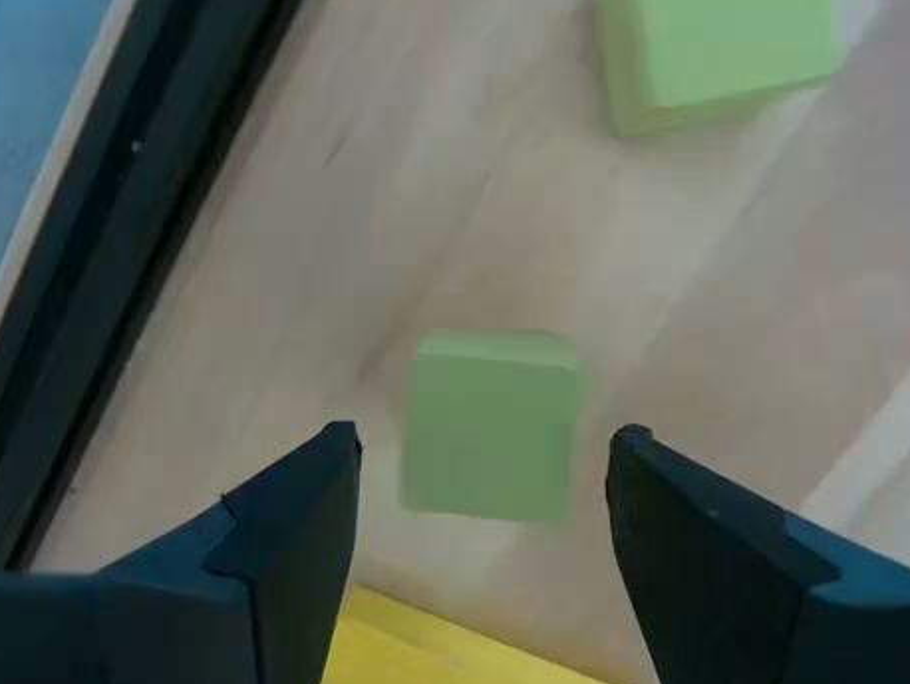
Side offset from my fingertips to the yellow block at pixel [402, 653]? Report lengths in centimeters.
left by 1.5 cm
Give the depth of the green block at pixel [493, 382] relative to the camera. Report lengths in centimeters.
11.4 cm
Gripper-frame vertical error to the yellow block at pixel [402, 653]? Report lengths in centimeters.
down by 5.9 cm
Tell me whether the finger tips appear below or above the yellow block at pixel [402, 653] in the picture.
above
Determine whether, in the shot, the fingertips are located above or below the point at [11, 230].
below
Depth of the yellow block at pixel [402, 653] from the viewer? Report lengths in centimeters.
14.3 cm
